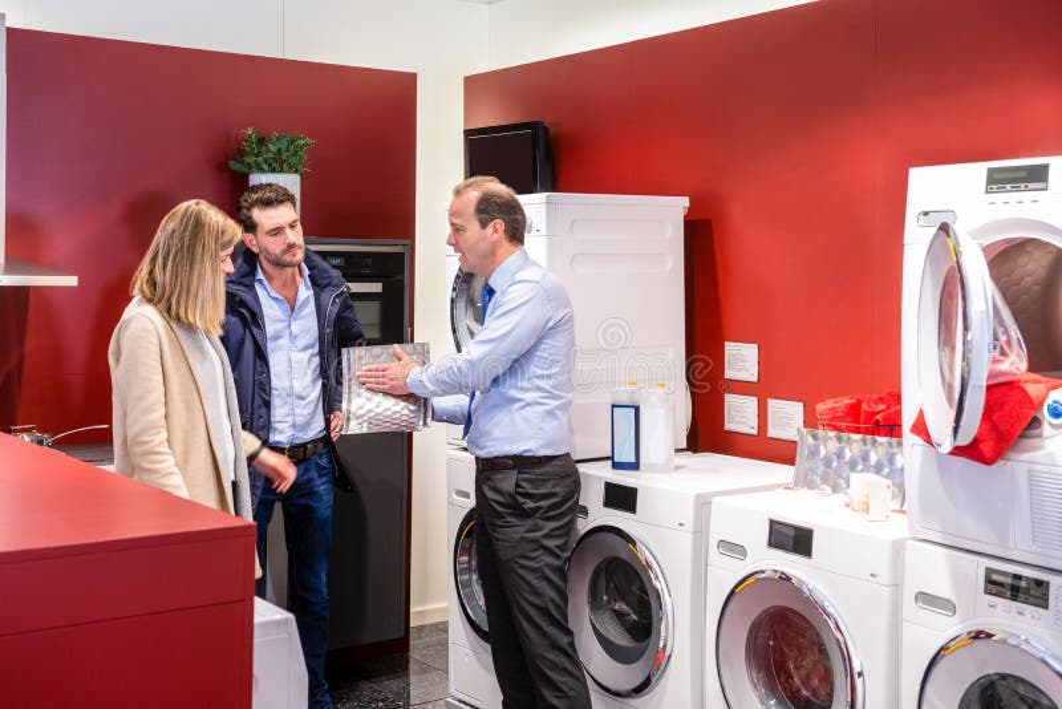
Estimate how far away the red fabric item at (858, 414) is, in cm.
342.8
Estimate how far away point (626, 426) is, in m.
3.725
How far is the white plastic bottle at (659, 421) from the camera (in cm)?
370.5
